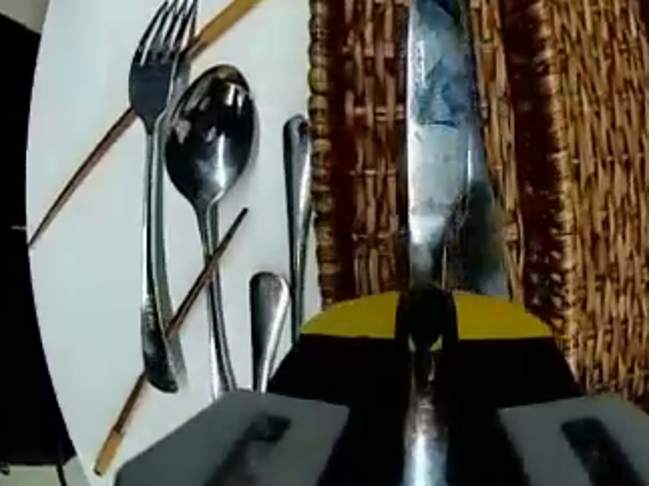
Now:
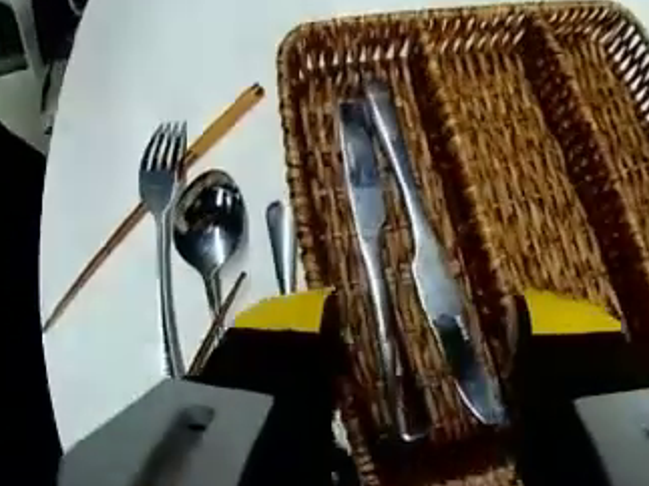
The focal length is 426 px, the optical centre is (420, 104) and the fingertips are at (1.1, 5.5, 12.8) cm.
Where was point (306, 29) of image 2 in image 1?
out of view
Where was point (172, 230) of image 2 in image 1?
[165, 144]
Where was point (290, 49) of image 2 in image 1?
out of view
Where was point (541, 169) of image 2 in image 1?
[636, 122]
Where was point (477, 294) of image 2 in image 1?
[529, 276]
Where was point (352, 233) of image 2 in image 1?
[390, 172]
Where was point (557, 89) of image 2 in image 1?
out of view
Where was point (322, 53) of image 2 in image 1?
out of view
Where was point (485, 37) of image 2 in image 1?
out of view
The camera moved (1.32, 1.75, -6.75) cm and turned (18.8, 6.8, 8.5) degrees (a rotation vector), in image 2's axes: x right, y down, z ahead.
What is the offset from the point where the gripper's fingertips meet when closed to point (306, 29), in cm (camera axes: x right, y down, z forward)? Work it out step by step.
In image 1: out of view, so can't triangulate
Depth by eye ≈ 24.1 cm
Right of the camera ≈ -6.7 cm
Down from the camera ≈ -4.4 cm
From the fingertips = (right, down, depth) - fingertips = (-6.7, -4.4, 24.1) - (1.1, 5.5, 12.8) = (-7.8, -9.9, 11.3) cm
Is that point where the fingertips would close? no
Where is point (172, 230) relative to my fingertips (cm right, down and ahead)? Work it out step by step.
In image 1: (165, 144)
Lens distortion: too large to triangulate
Depth by eye ≈ 21.3 cm
Right of the camera ≈ -14.7 cm
Down from the camera ≈ 7.5 cm
From the fingertips = (right, down, depth) - fingertips = (-14.7, 7.5, 21.3) - (1.1, 5.5, 12.8) = (-15.8, 2.0, 8.5) cm
Is that point where the fingertips would close? no
